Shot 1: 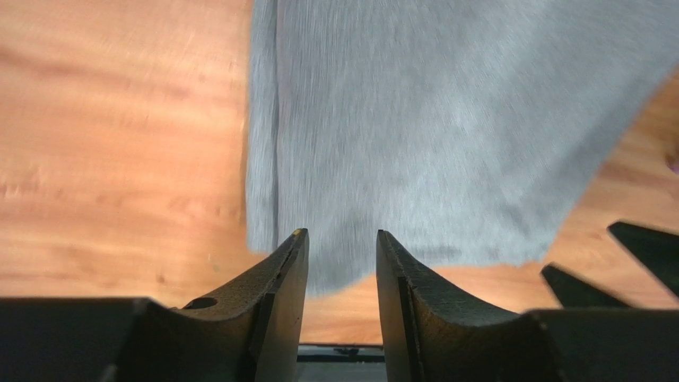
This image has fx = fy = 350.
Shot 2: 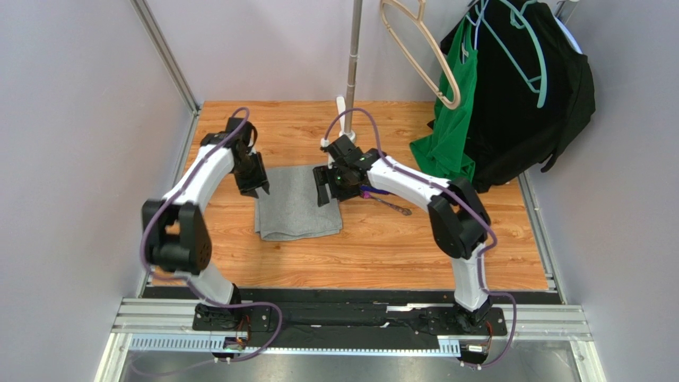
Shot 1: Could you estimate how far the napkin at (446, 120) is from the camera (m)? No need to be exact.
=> 0.23 m
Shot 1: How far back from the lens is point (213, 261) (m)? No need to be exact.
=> 0.27 m
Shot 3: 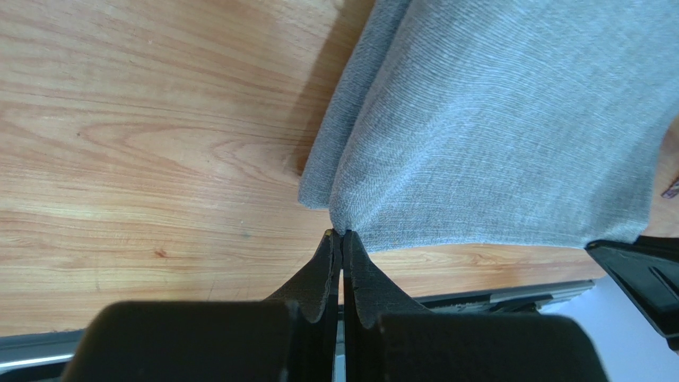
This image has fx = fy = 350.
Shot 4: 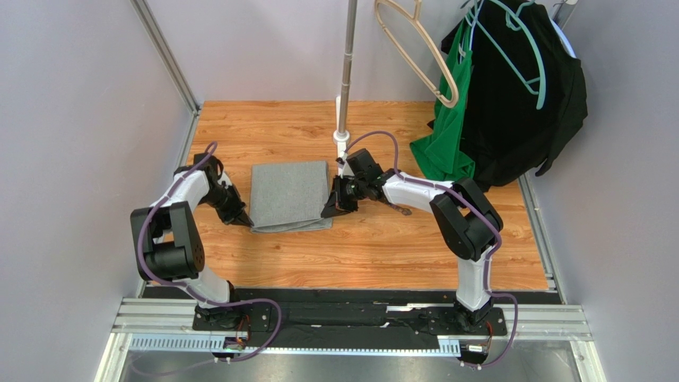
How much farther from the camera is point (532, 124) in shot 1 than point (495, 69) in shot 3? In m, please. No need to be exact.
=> 0.09 m
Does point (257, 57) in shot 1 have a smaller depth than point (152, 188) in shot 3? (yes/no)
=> No
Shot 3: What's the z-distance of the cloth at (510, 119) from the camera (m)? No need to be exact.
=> 0.18 m
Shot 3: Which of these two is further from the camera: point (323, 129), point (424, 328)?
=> Point (323, 129)
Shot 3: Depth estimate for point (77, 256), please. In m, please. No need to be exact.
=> 0.16 m
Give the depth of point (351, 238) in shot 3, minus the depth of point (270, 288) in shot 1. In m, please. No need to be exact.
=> 0.05 m
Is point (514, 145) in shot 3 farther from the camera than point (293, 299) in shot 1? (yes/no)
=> Yes
